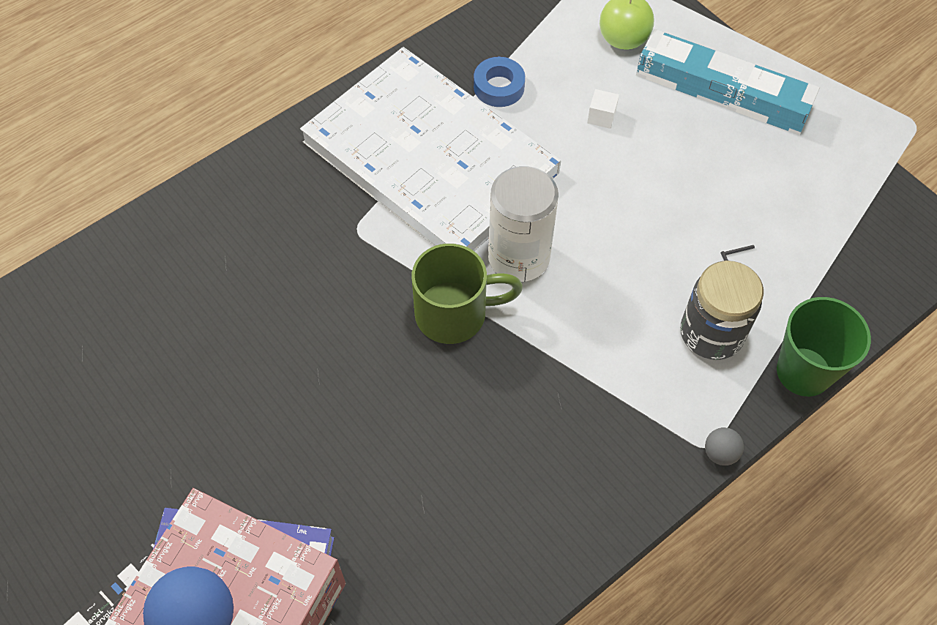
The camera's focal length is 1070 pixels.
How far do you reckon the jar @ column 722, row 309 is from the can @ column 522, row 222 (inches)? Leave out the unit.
8.1
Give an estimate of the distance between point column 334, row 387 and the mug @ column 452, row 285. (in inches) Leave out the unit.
6.5
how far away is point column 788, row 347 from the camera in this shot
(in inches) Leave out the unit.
40.0
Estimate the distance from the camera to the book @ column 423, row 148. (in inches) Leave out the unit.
46.7
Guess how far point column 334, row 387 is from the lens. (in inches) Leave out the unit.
42.3
